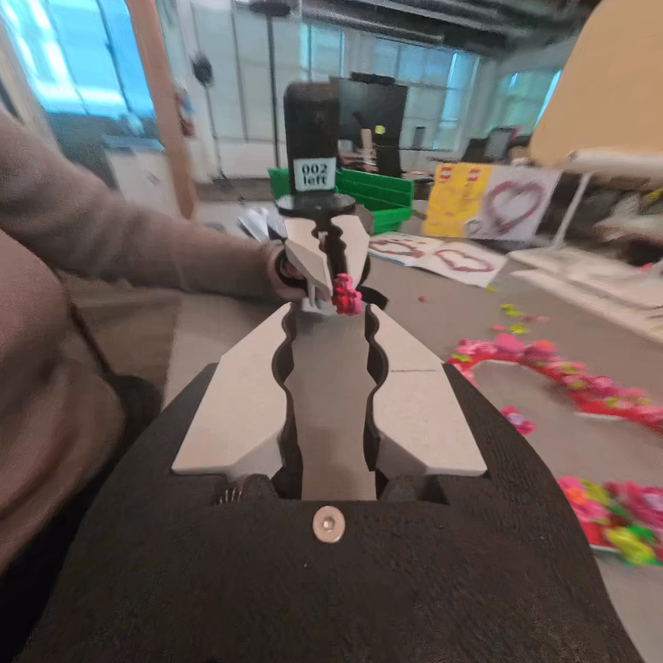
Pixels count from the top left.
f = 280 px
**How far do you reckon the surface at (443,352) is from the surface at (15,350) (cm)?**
Straight line: 34.2 centimetres.

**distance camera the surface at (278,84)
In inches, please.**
Approximately 177.5 inches.

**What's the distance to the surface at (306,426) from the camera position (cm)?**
20.3 centimetres from the camera.

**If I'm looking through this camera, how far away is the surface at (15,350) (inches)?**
Looks like 7.5 inches.

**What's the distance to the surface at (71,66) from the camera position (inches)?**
I'd say 134.2 inches.

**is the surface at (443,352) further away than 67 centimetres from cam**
nope

